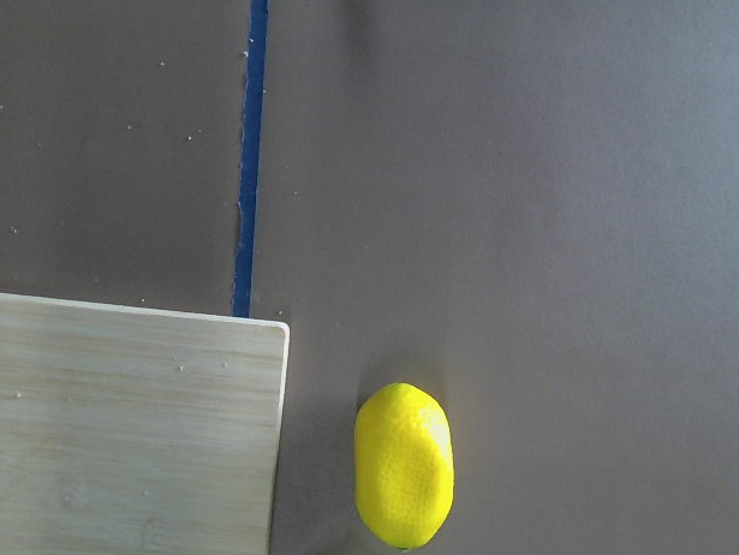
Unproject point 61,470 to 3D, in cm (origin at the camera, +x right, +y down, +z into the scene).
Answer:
(-17.2, 10.8, 31.1)

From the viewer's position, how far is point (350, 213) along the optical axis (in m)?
0.32

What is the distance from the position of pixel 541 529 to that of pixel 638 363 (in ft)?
0.38

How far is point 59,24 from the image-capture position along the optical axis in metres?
0.31

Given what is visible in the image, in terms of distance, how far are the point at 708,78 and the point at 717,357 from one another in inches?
6.47

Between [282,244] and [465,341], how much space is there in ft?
0.40

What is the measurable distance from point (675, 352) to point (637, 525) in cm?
10.7

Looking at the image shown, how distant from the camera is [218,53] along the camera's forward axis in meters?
0.31

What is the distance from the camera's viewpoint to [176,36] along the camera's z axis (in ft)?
1.02

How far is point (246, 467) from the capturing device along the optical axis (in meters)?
0.32

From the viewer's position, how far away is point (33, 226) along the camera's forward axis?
12.45 inches

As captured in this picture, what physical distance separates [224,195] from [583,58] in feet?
0.72

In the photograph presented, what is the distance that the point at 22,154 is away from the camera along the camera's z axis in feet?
1.03

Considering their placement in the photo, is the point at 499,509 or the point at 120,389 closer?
the point at 120,389

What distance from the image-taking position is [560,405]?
0.33 meters

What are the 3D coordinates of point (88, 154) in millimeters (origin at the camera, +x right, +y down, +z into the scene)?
(-159, -70, 315)

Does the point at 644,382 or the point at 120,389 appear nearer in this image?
the point at 120,389

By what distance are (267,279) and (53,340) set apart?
121mm

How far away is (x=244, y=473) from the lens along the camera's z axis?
1.040 ft

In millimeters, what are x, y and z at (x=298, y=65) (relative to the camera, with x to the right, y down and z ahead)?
(-40, -120, 315)
